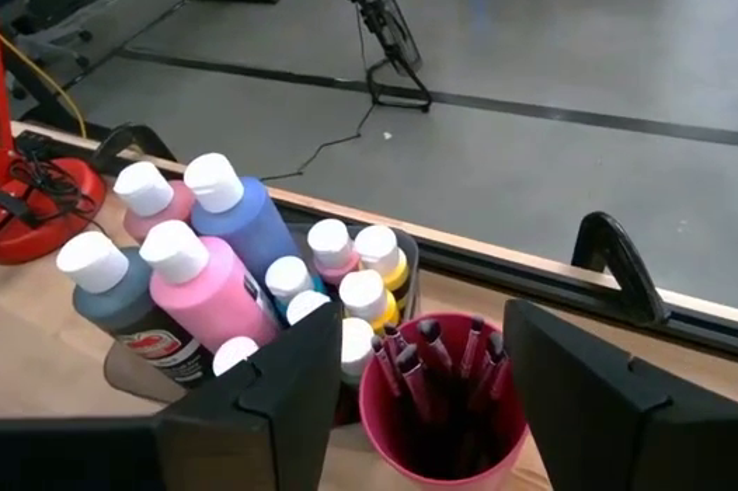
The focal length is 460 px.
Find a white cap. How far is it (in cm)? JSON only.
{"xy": [90, 260], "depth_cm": 24.0}
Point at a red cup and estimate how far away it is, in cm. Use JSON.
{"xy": [383, 414], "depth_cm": 22.3}
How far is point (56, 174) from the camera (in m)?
0.51
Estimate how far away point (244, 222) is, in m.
0.27
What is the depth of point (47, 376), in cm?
39.8
